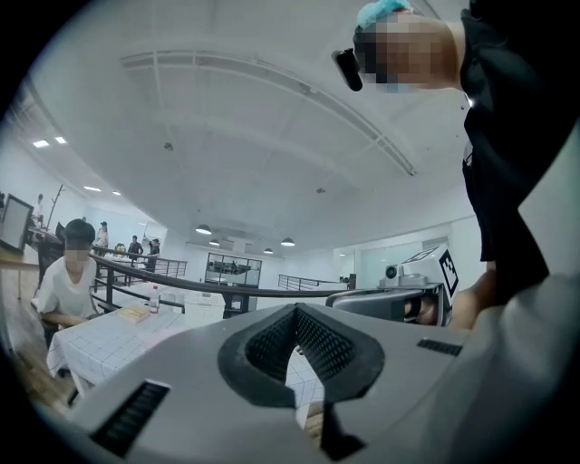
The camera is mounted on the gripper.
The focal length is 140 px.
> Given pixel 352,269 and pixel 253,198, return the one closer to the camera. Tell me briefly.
Comparing pixel 352,269 with pixel 253,198, the nearer to the camera is pixel 253,198.
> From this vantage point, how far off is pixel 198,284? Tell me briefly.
Relative to the camera, pixel 198,284 sits at a depth of 1.05 m.
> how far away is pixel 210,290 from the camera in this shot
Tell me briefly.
The z-distance from the camera to pixel 210,290 is 1.07 m.
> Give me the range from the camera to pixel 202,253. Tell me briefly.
Along the camera's viewing axis, pixel 202,253 is 6.64 m out.
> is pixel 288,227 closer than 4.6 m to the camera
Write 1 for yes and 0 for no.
0
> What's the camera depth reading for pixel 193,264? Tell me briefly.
The estimated depth of pixel 193,264 from the camera is 6.34 m.
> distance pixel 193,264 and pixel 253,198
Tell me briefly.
As the crow flies, pixel 193,264 to pixel 253,198 is 5.13 m.
